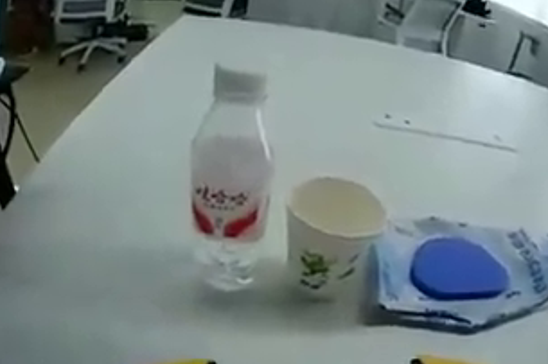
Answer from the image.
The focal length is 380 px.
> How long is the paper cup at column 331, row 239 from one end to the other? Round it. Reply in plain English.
I'd guess 9 cm.
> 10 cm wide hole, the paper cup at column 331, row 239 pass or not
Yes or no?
yes
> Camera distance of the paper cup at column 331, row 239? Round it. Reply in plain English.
Roughly 25 cm from the viewpoint.
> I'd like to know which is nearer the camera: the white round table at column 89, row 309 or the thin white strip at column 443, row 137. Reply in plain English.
Pretty sure it's the white round table.
